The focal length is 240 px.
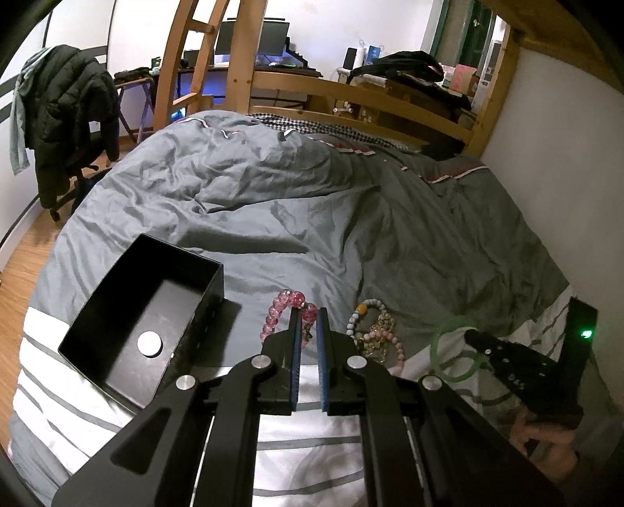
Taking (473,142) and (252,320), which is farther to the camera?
(473,142)

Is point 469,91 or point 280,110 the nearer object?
point 280,110

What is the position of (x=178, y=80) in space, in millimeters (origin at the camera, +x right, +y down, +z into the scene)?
(-1106, -1516, 1385)

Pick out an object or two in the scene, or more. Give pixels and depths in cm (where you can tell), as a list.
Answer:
- pink bead bracelet [287, 308]
- black box [129, 331]: 21.5 cm
- beaded bracelets [374, 331]

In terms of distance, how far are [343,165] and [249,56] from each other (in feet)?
1.970

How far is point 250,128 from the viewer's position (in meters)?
0.424

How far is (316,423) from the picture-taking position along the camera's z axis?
7.58 inches

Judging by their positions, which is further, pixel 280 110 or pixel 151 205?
pixel 280 110

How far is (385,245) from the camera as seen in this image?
401 millimetres

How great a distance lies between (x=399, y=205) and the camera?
47.3 cm

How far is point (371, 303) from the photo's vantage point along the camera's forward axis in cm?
30.3

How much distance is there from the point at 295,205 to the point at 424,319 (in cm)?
26.6

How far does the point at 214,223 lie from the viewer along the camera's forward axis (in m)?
0.321

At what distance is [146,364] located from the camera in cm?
19.8

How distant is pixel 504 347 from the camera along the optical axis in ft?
0.592

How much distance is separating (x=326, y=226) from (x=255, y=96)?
1982 millimetres

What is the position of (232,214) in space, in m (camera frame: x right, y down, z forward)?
(-0.122, -0.071, 0.366)

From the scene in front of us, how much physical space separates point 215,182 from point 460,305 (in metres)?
0.455
